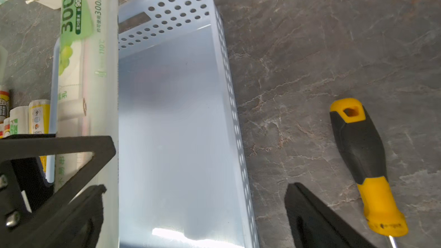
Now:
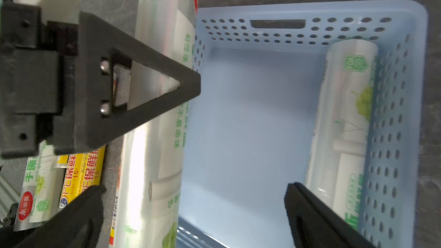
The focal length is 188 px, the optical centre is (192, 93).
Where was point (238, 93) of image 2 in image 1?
[130, 95]
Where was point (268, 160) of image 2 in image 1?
[164, 147]
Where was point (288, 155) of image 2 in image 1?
[177, 135]
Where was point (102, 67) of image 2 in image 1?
moved
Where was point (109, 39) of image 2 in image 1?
moved
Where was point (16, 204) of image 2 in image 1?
out of view
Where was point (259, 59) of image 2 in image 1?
[141, 58]
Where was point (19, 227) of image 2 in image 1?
out of view
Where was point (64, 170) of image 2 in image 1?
out of view
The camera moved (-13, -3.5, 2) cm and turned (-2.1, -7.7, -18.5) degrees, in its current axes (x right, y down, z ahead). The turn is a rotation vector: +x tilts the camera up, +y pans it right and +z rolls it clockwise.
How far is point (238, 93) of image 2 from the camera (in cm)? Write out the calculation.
Match in image 1: (130, 95)
Lens distortion: small
With the camera's turn undone = (130, 95) rotated by (2.1, 7.7, 18.5) degrees = (160, 73)
Parallax in x = 160 − 238 = -78 px
Pixels from centre = 160 − 192 = -32 px
Depth = (focal length × move right − pixels from centre × move ahead) / parallax = (188 × (-13) − (-32) × 2) / (-78) = (-2444 − (-64)) / (-78) = -2380 / (-78) = 30.5 cm
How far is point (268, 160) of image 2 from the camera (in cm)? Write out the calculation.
Match in image 1: (164, 147)
Lens distortion: small, but non-square pixels can throw off triangulation
Estimated depth ≈ 26.1 cm
